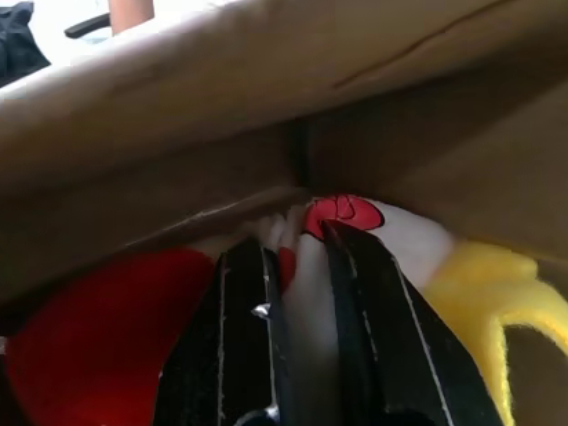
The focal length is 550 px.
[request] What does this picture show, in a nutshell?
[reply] It shows a gripper with two dark fingers reaching into a brown container that holds soft-looking red, white and yellow items.
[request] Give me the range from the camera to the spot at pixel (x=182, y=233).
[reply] Maybe 5.4 in.
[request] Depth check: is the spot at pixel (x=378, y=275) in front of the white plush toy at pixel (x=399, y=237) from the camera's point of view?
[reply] Yes.
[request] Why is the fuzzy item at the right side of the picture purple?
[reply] It isn't purple; the fuzzy item on the right is yellow.
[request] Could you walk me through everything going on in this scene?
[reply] Two dark gripper fingers reach down into a brown, box-like container and meet a soft white item with a red patch on it. A bright red object lies to the left and something soft and yellow lies to the right. Beyond the container's edge, a brighter area is partly visible at the top left.
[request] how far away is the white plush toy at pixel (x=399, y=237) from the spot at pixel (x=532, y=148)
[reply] I'd say 1.2 in.
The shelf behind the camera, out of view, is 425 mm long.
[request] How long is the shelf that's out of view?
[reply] 425 mm
